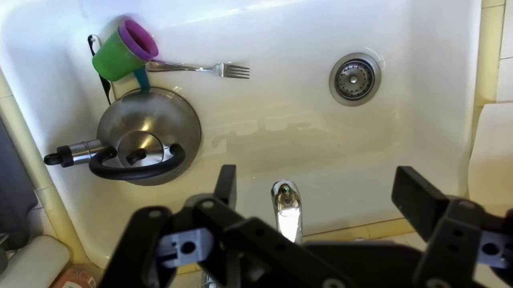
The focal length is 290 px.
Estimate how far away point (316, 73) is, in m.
0.62
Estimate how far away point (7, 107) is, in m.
0.44
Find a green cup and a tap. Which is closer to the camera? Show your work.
Green cup: at (129, 49), depth: about 51.0 cm
Tap: at (285, 196), depth: about 29.3 cm
Depths: 29.3 < 51.0
Answer: tap
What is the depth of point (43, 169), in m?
0.48
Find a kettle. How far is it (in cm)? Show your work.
Pixel: (145, 144)
Opposite edges: (102, 114), (157, 184)
Span in the image = sqrt((157 - 102)^2 + (184 - 114)^2) = 89 px
Actual span: about 16.1 cm
Depth = focal length * actual span / span in the image = 290 * 16.1 / 89 = 52.5 cm
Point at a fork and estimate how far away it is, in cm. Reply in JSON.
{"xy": [225, 70], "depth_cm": 59.7}
